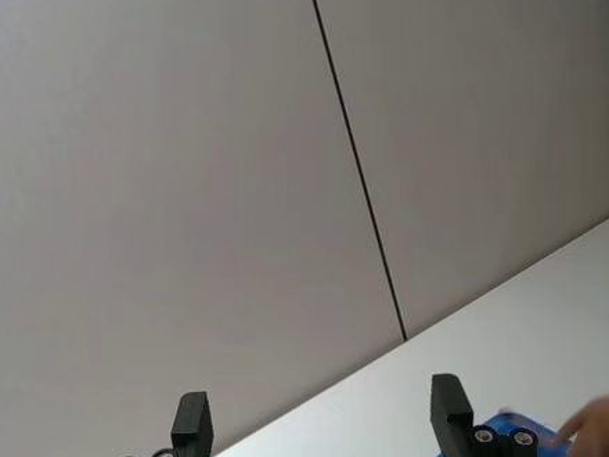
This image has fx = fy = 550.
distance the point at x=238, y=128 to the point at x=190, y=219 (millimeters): 93
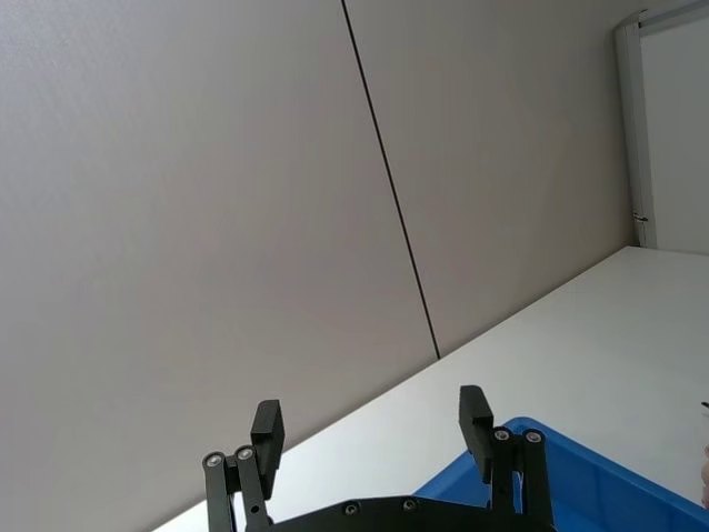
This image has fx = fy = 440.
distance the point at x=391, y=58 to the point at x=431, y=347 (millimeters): 376
